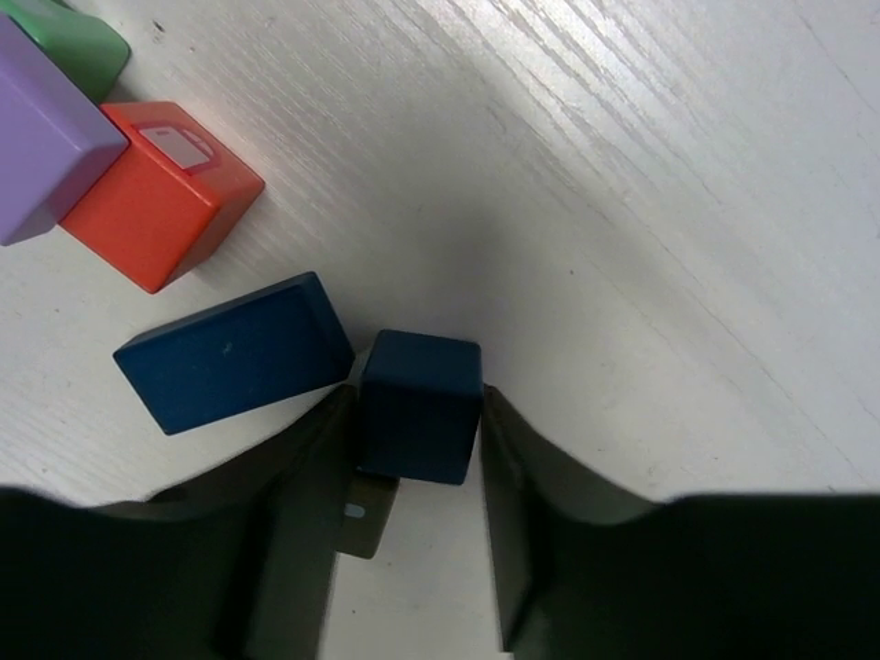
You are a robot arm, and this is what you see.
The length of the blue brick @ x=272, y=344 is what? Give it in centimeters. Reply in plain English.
The overall length of the blue brick @ x=272, y=344 works out to 6.1 cm.
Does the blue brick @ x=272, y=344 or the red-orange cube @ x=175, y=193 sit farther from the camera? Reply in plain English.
Of the blue brick @ x=272, y=344 and the red-orange cube @ x=175, y=193, the more distant from the viewpoint is the blue brick.
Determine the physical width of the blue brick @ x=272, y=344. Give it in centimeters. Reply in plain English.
The physical width of the blue brick @ x=272, y=344 comes out to 3.0 cm.
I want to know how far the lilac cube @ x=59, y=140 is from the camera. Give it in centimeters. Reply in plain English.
Seen from the camera, the lilac cube @ x=59, y=140 lies at a depth of 9.5 cm.
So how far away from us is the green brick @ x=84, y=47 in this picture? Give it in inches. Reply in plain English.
Measured from the camera, the green brick @ x=84, y=47 is 4.5 in away.
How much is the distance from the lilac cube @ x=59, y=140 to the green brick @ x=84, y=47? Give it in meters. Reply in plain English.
The segment joining the lilac cube @ x=59, y=140 and the green brick @ x=84, y=47 has a length of 0.033 m.
